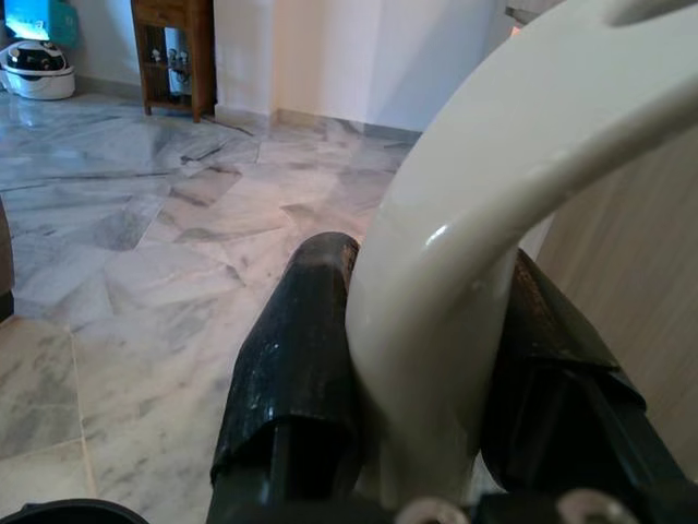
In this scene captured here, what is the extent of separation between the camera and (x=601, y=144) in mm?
59

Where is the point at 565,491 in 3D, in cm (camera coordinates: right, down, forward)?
(3.8, 4.1, 7.7)

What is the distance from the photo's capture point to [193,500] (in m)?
0.806

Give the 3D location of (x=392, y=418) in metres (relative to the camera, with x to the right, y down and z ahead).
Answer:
(0.006, 0.023, 0.063)

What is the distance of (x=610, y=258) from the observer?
66.3 centimetres

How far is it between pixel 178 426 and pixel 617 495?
98.1 centimetres

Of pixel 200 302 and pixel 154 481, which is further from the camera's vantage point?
pixel 200 302

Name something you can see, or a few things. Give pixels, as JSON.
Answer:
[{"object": "cream dustpan handle", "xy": [470, 284]}]

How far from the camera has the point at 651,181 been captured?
23.44 inches

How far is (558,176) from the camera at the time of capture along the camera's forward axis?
2.43 inches

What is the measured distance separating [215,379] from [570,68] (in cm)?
106.0

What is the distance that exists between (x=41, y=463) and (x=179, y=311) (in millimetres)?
454

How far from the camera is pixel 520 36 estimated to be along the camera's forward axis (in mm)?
84

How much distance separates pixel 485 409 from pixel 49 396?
1132 mm

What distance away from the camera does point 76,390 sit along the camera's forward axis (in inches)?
38.04

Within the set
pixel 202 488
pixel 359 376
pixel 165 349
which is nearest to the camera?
pixel 359 376

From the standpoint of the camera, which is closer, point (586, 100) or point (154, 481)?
point (586, 100)

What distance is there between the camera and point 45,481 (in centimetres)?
81.0
